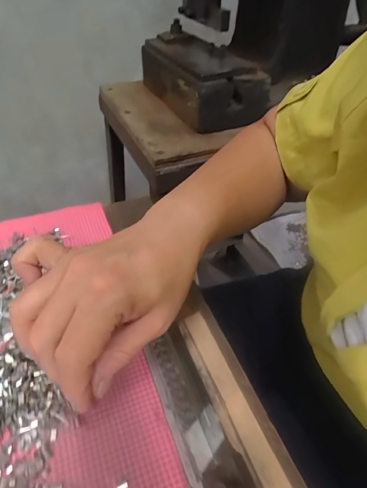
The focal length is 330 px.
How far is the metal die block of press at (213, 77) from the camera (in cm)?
57.5
